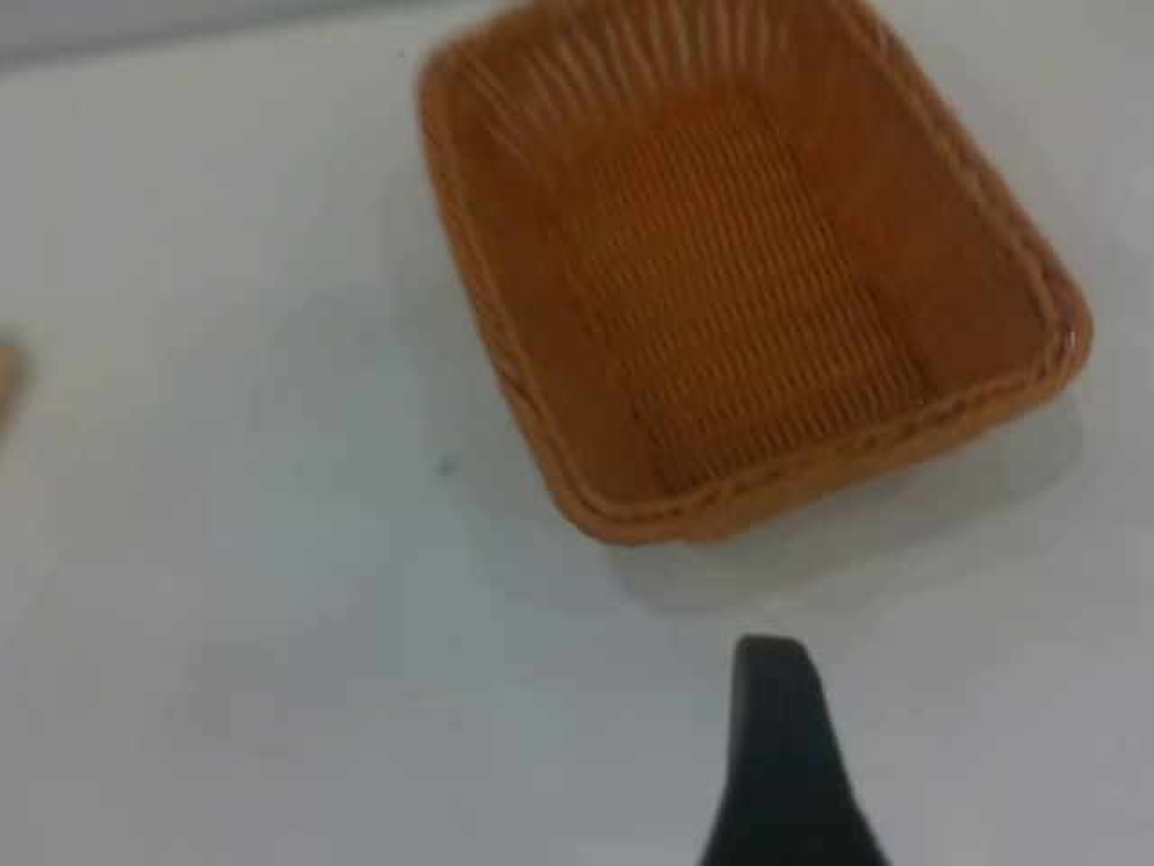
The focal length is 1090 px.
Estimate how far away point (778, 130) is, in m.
0.547
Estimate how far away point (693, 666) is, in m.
0.441
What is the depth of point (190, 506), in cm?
53.0
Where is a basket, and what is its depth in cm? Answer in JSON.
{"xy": [760, 284], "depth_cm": 50.7}
